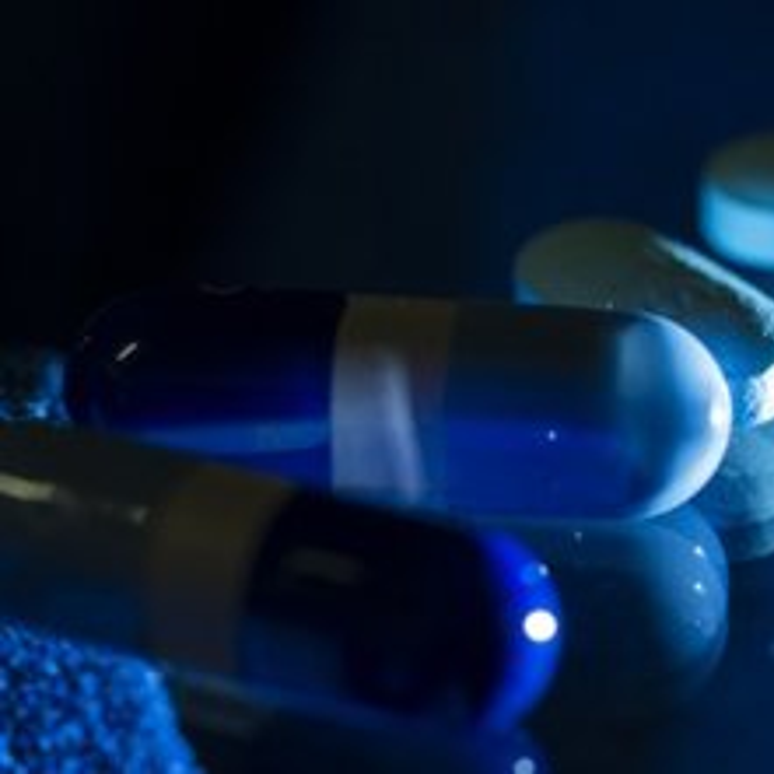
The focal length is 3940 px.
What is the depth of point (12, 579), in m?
0.130
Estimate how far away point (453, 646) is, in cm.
12.4
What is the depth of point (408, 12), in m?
0.195
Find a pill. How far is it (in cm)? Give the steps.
Location: (439, 390)
Edge pixels: (75, 362), (726, 425)
Size in the image = sqrt((726 - 75)**2 + (425 - 362)**2) = 654 px
Physical size ~ 2.2 cm
Distance = focal length * physical size / size in the image = 3940 * 2.2 / 654 = 13.3 cm
